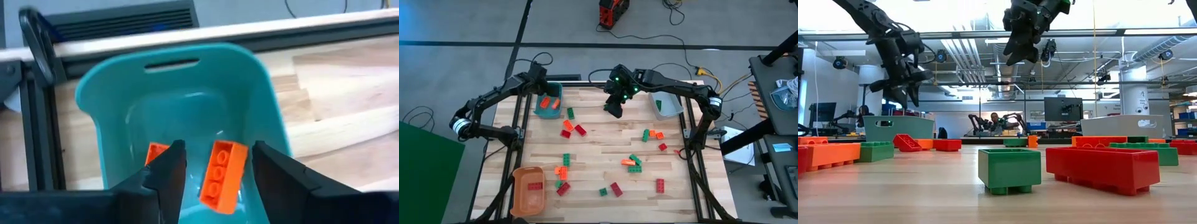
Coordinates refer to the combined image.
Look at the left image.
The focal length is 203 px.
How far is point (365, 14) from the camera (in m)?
0.27
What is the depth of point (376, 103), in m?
0.27
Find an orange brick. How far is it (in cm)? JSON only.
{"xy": [222, 176], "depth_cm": 18.7}
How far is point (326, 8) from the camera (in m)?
1.28
